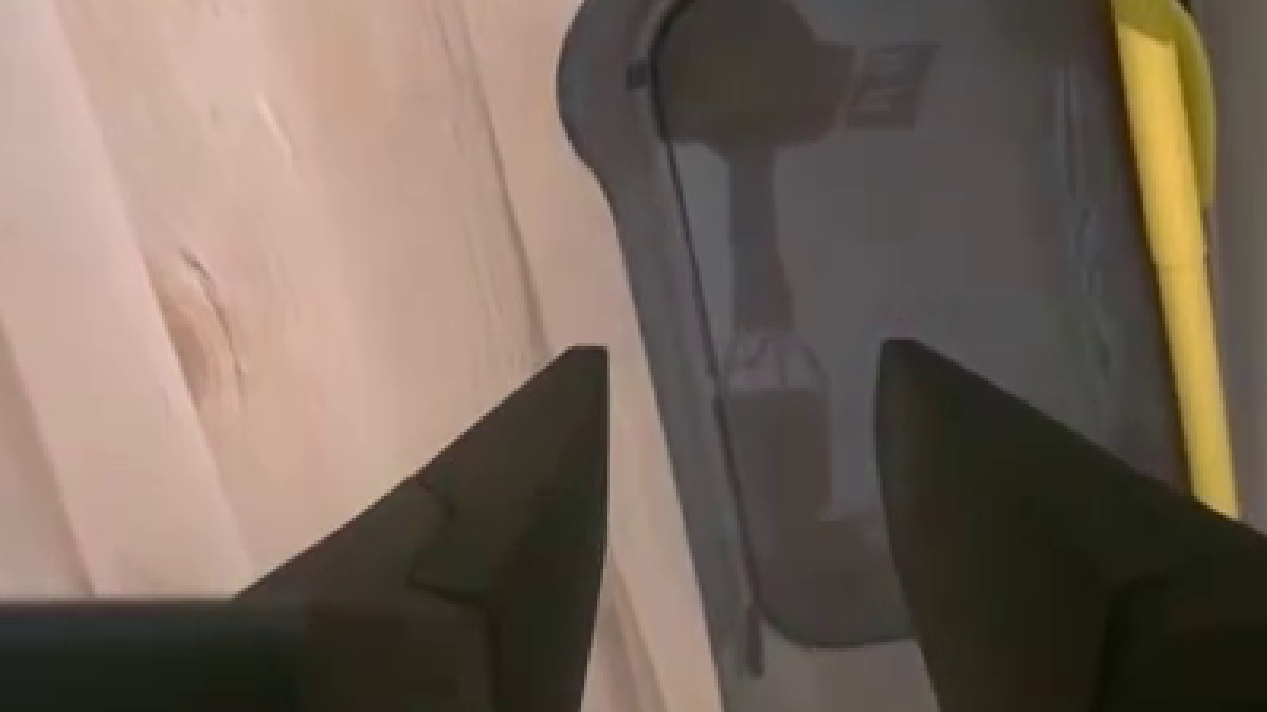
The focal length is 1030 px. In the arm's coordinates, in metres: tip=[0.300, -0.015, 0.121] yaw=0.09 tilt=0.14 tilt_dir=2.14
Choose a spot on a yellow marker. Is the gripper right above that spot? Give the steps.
Yellow marker: at (1163, 71)
Where the gripper would land: (735, 158)
Offset right in the picture ≈ 0.089 m
Offset up in the picture ≈ 0.022 m
Picture right, in the arm's axes = (cos(yaw), sin(yaw)) = (cos(0.09), sin(0.09)) = (0.996, 0.090)
Picture up, in the arm's axes = (-sin(yaw), cos(yaw)) = (-0.090, 0.996)
Move = offset right · picture right + offset up · picture up = 0.089 · (0.996, 0.090) + 0.022 · (-0.090, 0.996) = (0.087, 0.030) m
New position = tip + move = (0.300, -0.015) + (0.087, 0.030) = (0.387, 0.015) m
Length of the move = √(0.087² + 0.030²) = 0.092 m
Lined up (within 0.02 m)? 0.092 ≥ 0.02, so no
